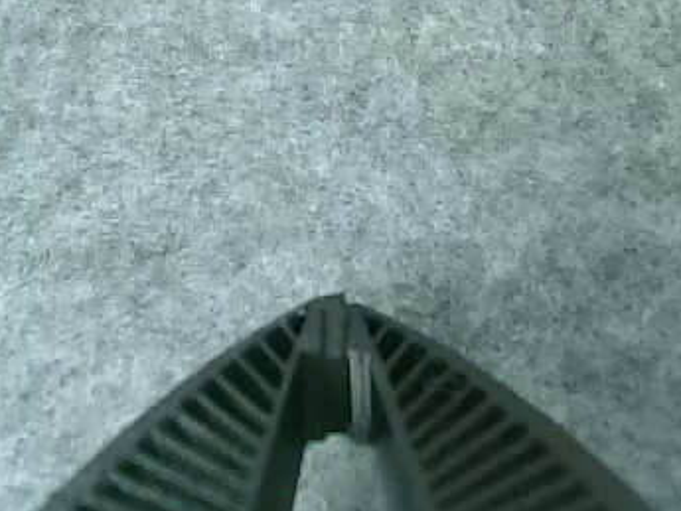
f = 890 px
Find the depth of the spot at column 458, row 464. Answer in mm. Estimated at 96 mm.
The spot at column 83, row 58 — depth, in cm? It's 19.4 cm away.
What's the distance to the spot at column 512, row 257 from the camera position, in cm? Looks like 17.8 cm.
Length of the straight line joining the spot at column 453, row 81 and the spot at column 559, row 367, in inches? They're about 2.6 in apart.
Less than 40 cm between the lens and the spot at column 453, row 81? yep
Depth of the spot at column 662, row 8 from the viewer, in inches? 7.7 in or so.
